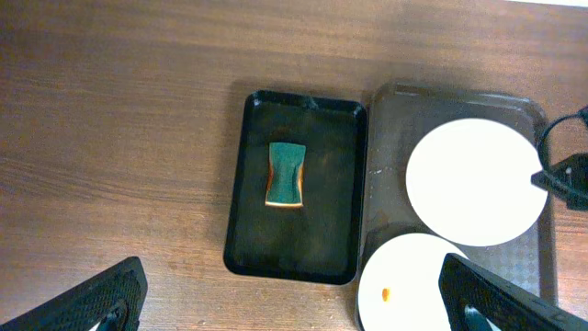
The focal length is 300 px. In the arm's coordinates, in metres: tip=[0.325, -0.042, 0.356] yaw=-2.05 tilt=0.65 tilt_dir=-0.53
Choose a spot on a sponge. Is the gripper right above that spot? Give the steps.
Sponge: at (287, 153)
Going straight down, the gripper lands at: (282, 235)
Gap right in the image ≈ 0.003 m
Gap up in the image ≈ 0.122 m
Image right, in the arm's axes = (cos(yaw), sin(yaw)) = (cos(-2.05), sin(-2.05)) = (-0.461, -0.887)
Image up, in the arm's axes = (-sin(yaw), cos(yaw)) = (0.887, -0.461)
Move = gap right · image right + gap up · image up = 0.003 · (-0.461, -0.887) + 0.122 · (0.887, -0.461) = (0.107, -0.059) m
Target = tip + move = (0.325, -0.042) + (0.107, -0.059) = (0.432, -0.101) m
Length of the move = √(0.107² + (-0.059)²) = 0.122 m
Lined up (within 0.02 m)? 0.122 ≥ 0.02, so no
